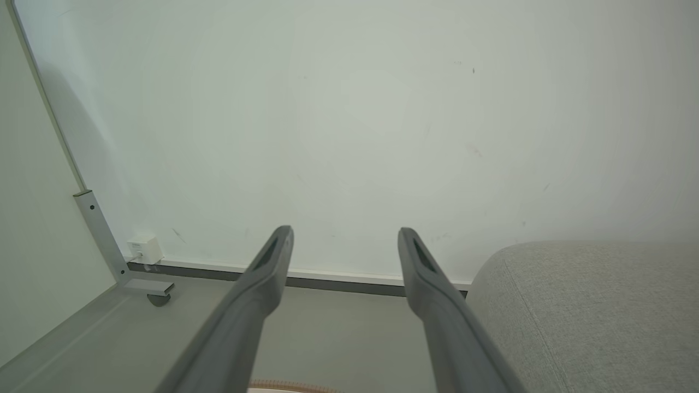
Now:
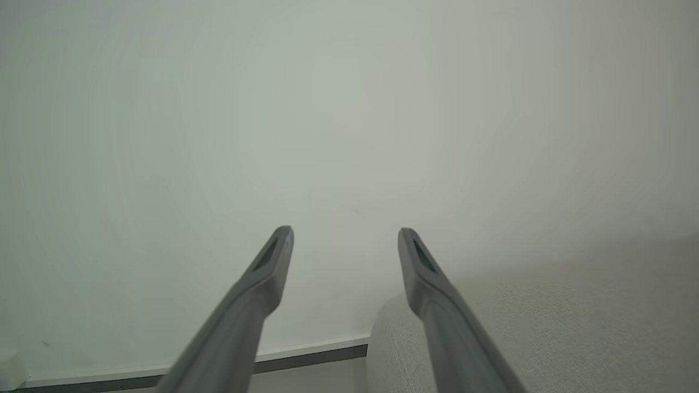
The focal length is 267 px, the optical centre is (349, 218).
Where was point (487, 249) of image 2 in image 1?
[625, 216]
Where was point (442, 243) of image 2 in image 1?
[569, 200]
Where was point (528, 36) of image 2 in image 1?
out of view
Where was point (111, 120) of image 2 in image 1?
[243, 29]
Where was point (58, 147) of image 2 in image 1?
[197, 56]
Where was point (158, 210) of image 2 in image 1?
[277, 126]
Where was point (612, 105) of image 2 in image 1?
out of view
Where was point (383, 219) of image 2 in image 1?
[505, 161]
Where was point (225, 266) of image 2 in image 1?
[330, 188]
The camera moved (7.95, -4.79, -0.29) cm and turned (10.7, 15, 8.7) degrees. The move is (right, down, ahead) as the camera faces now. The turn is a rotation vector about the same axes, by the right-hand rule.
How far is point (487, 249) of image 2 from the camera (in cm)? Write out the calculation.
Same point in image 1: (625, 216)
Lens distortion: too large to triangulate
Estimated depth ≈ 71.9 cm
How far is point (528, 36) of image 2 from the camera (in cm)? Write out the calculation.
Same point in image 1: out of view, so can't triangulate
Estimated depth ≈ 57.4 cm
